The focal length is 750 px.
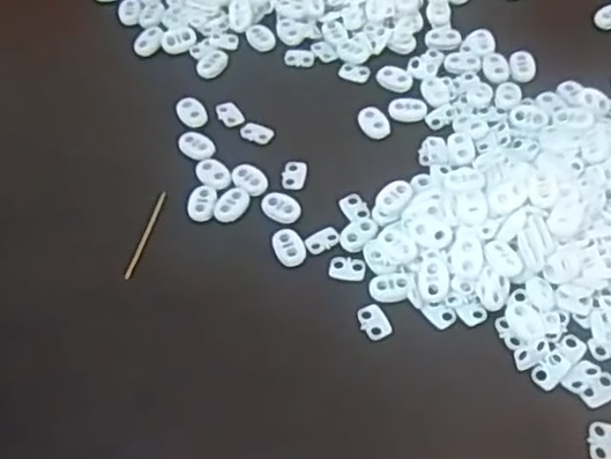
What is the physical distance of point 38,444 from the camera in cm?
36.1

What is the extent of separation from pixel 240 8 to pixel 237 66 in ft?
0.156

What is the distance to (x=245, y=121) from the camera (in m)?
0.453

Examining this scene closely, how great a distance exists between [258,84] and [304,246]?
13.0cm

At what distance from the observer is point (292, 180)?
0.425m

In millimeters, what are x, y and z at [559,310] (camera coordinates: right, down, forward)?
(124, 40, 361)

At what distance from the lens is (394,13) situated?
489 mm

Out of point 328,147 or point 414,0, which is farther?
point 414,0

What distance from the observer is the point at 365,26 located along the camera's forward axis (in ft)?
1.600

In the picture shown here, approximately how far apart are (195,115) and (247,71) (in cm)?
4.9

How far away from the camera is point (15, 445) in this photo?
36.0cm

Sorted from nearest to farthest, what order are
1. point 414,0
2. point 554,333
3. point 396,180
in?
point 554,333, point 396,180, point 414,0

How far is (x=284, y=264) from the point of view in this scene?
392mm

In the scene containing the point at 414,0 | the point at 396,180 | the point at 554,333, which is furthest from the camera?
the point at 414,0

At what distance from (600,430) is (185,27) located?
13.81 inches

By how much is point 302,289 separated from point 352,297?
0.027 m

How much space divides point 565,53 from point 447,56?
7.4 centimetres

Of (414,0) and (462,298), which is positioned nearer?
(462,298)

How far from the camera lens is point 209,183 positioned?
1.393 ft

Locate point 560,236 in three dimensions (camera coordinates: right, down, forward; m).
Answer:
(0.128, 0.004, 0.373)

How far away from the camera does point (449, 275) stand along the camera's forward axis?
371 mm

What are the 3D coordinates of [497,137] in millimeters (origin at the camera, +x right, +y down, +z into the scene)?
(109, -52, 428)

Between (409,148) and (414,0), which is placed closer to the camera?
(409,148)
